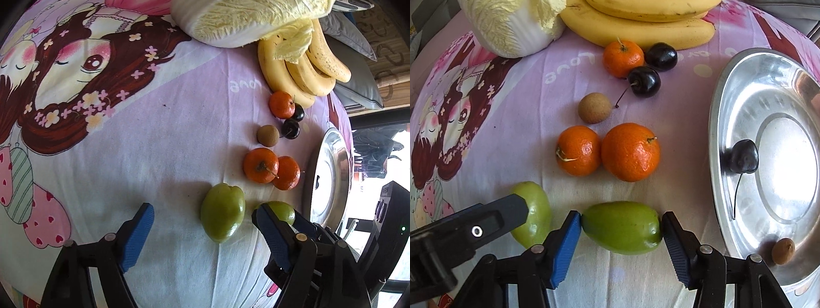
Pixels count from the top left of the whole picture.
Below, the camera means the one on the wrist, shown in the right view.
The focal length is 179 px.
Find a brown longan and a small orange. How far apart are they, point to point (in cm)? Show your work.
Brown longan: pixel (595, 108), depth ~ 12.7 cm
Small orange: pixel (622, 58), depth ~ 12.8 cm
Gap across the image ~ 5.0 cm
Depth gap = 12.8 - 12.7 = 0.1 cm
Distance = sqrt(gap across the image**2 + depth gap**2) = sqrt(5.0**2 + 0.1**2) = 5.0 cm
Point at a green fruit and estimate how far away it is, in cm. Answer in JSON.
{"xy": [622, 227], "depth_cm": 10.1}
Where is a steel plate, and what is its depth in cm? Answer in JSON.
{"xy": [733, 84], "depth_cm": 11.3}
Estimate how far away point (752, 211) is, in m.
0.117
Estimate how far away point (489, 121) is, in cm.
15.9
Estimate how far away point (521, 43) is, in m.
0.131
